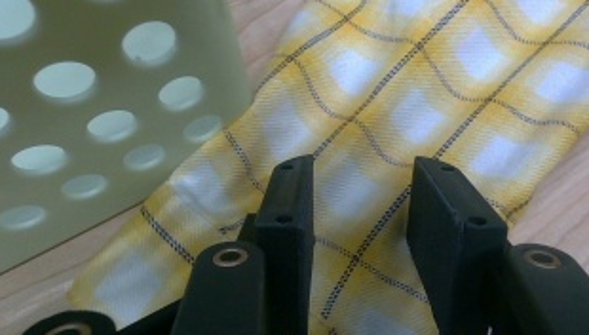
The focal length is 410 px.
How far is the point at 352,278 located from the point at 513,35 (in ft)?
0.280

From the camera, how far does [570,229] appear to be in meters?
0.108

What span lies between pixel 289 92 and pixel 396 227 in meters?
0.052

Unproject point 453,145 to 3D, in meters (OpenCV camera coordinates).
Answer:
(0.040, -0.006, 0.102)

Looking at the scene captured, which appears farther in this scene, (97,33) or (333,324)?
(333,324)

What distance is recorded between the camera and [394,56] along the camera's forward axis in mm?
127

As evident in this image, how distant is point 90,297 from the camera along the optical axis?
9.8 cm

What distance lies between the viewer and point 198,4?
7.1 centimetres

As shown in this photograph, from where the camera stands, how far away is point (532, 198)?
0.112 metres

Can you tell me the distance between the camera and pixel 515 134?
0.366 ft

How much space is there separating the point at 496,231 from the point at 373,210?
3.4cm

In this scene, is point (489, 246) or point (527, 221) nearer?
point (489, 246)

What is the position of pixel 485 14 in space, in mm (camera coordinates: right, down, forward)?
(57, -45, 119)

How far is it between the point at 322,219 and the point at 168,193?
0.147 ft

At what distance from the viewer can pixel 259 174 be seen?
0.380ft

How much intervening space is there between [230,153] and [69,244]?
54 millimetres

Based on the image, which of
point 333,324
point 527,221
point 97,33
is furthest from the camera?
point 527,221

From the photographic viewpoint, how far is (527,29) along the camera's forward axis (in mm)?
118

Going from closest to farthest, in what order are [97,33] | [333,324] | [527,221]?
[97,33] → [333,324] → [527,221]

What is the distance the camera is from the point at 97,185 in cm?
10.3

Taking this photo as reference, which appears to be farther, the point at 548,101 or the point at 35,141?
the point at 548,101

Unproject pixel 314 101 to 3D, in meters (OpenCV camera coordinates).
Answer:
(0.006, -0.019, 0.123)
